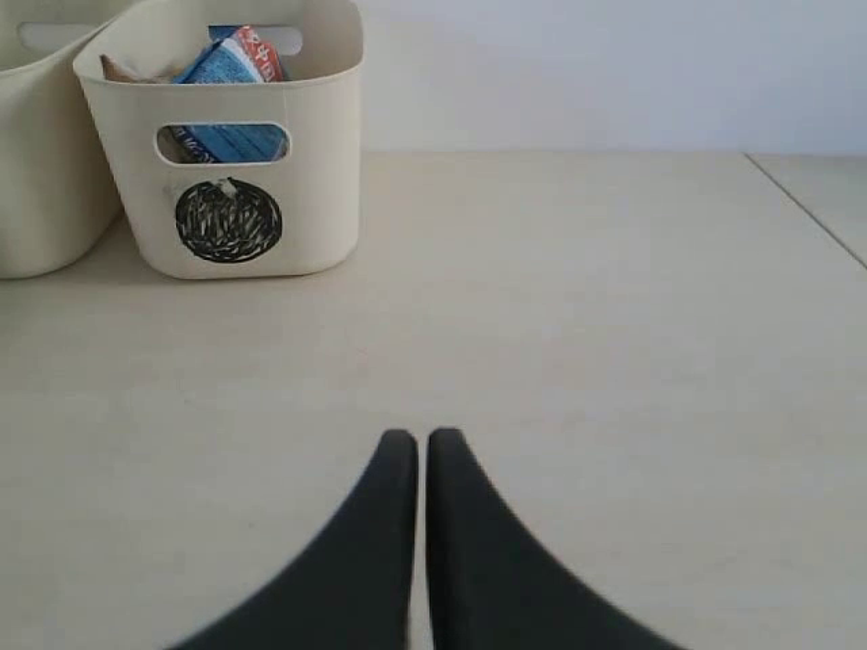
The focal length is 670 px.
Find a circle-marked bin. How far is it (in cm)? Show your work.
Position in the image: (293, 203)
Edge pixels: (102, 139), (359, 139)
Span in pixels = 359 - 102 = 257 px
True span ≈ 15.7 cm
Distance from the camera = focal length * true span / span in pixels = 670 * 15.7 / 257 = 40.9 cm
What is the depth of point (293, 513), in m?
0.315
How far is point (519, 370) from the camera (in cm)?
40.1
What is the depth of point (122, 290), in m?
0.462
